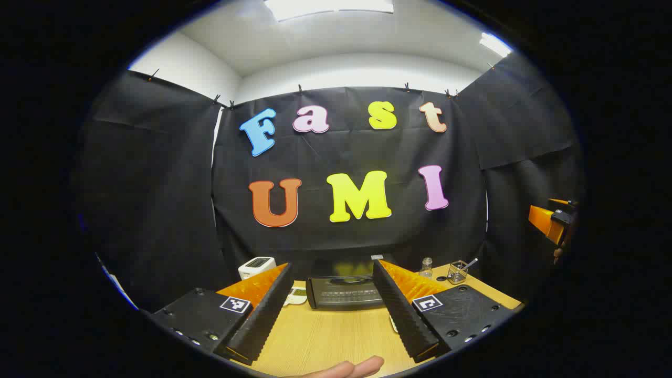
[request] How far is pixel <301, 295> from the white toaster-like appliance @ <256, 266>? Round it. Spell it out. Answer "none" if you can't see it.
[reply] twenty-four centimetres
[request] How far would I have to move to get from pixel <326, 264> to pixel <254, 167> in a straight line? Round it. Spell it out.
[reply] seventy-five centimetres
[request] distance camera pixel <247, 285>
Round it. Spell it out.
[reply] nine centimetres
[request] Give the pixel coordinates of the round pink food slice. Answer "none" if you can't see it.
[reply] none
